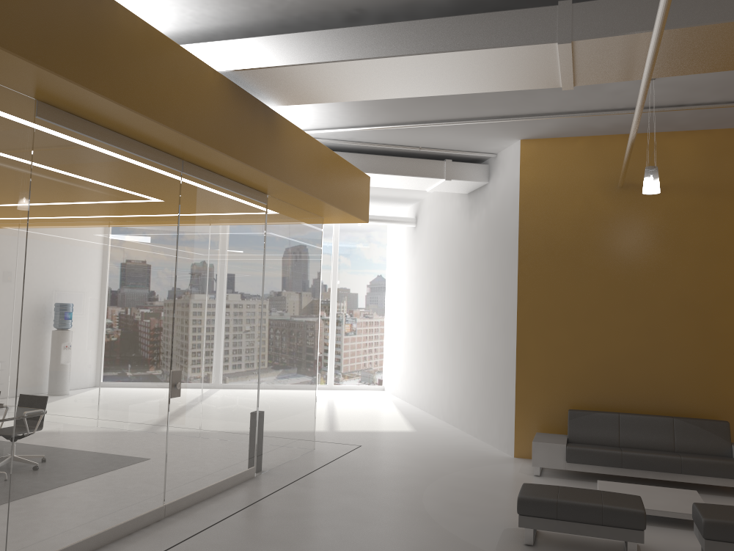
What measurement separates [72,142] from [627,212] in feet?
22.9

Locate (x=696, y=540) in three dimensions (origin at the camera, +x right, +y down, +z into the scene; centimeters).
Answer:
(293, 235, 577)

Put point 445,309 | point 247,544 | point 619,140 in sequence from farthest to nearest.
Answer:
point 445,309 → point 619,140 → point 247,544

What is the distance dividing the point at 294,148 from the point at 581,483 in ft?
16.9

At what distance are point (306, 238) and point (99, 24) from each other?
4715 millimetres

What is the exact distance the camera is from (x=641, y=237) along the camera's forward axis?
28.7 feet

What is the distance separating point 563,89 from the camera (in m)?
5.88

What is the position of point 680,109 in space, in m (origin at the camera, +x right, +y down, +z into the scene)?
(3.69, -1.96, 7.69)

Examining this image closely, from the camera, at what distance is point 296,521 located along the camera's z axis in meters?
5.91

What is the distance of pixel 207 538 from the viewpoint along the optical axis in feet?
17.7

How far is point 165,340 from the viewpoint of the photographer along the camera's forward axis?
5868 mm

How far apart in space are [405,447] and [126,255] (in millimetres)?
5568

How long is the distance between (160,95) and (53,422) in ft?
8.30

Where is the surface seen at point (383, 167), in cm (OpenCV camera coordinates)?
(25, -168, 1012)

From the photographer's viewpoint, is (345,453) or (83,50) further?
(345,453)

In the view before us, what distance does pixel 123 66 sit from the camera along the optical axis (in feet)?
14.9

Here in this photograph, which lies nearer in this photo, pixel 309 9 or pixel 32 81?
pixel 32 81

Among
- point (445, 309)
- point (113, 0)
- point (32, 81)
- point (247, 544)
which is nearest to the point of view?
point (32, 81)

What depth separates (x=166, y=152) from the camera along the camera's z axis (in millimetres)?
5818

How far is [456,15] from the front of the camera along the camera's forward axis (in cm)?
562

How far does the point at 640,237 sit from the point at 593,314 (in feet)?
3.95

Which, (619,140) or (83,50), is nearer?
(83,50)

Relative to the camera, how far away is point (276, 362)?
7970mm
